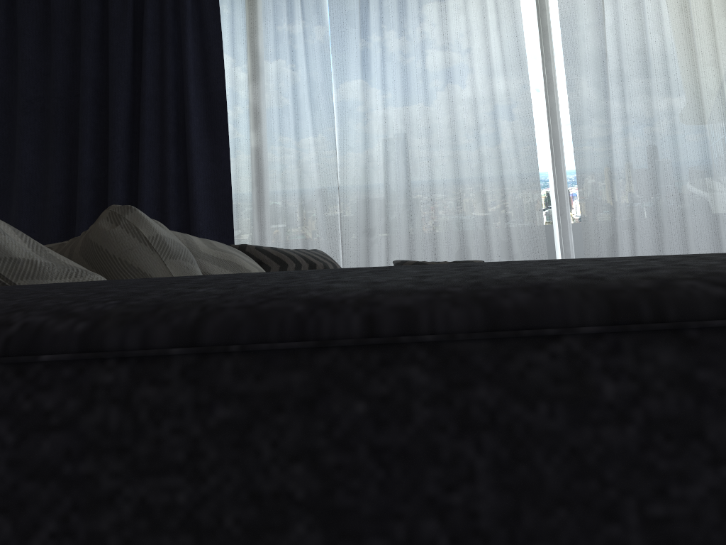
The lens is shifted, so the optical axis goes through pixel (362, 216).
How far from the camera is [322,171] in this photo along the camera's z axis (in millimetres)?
3538

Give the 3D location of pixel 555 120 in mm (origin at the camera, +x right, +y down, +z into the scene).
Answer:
(1084, -542, 3527)

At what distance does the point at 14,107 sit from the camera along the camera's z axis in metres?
3.73

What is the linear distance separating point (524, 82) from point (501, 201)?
0.69 m

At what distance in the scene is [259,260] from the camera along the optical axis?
2416 mm

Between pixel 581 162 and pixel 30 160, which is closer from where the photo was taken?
pixel 581 162

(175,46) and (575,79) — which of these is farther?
(175,46)

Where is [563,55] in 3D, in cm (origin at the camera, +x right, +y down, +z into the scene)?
(111, -88, 345)

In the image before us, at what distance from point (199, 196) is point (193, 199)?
0.04 m

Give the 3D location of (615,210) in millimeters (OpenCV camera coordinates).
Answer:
(1321, -32, 3272)

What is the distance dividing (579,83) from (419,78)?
0.88 metres

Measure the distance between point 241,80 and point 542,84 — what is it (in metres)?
1.75

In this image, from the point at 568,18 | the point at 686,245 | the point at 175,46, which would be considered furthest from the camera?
the point at 175,46

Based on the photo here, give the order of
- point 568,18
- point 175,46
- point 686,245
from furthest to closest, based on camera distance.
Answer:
1. point 175,46
2. point 568,18
3. point 686,245

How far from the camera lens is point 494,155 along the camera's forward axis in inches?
136

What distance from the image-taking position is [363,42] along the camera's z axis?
3.55 meters

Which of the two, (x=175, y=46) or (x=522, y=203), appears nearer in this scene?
(x=522, y=203)

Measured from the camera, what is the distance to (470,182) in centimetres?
349

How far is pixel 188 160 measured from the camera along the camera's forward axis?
3.53m

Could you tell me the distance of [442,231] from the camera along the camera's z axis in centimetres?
346

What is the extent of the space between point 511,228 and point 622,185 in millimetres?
632

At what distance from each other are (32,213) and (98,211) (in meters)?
0.38

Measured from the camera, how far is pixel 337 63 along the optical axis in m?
3.61
